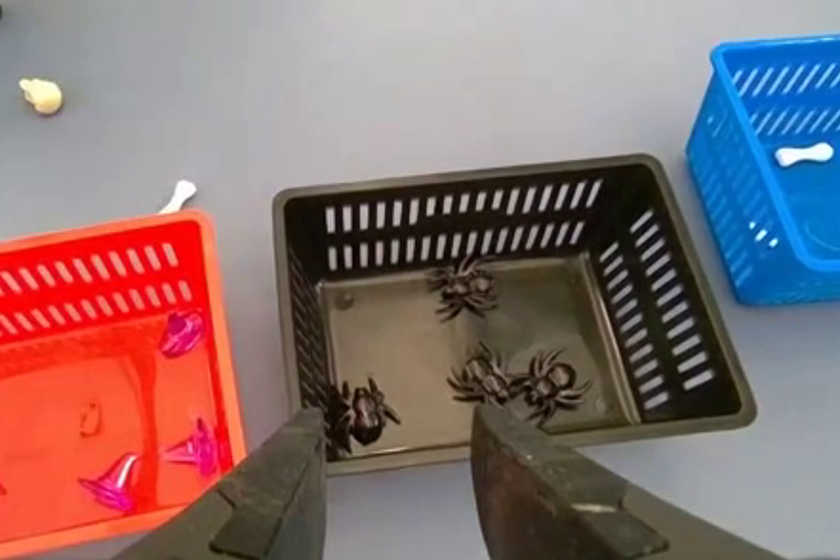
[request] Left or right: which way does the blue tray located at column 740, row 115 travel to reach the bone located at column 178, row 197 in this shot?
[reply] left
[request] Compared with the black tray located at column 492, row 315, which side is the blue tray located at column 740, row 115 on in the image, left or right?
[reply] right
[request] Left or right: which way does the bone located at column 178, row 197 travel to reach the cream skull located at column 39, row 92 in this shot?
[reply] left
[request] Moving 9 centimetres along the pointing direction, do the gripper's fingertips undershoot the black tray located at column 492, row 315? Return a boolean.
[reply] true
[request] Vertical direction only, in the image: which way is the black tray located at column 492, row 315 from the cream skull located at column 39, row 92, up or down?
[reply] down
